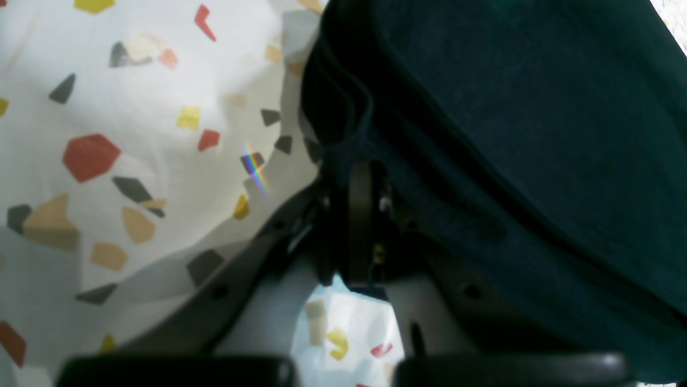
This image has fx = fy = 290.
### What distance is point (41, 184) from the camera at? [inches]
It's about 3 inches away.

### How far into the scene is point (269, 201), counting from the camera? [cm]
The depth is 11 centimetres.

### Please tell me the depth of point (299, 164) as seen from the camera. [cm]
11 centimetres from the camera.

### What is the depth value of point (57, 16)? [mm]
Depth: 86 millimetres.

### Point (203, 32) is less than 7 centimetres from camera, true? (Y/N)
N

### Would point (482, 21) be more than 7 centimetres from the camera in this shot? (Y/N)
Y

